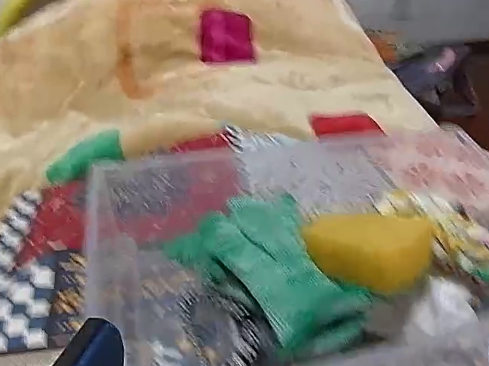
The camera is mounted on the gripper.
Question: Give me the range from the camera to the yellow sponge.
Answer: about 21.8 centimetres

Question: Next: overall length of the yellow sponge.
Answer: about 6.3 centimetres

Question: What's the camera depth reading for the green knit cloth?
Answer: about 21.2 centimetres

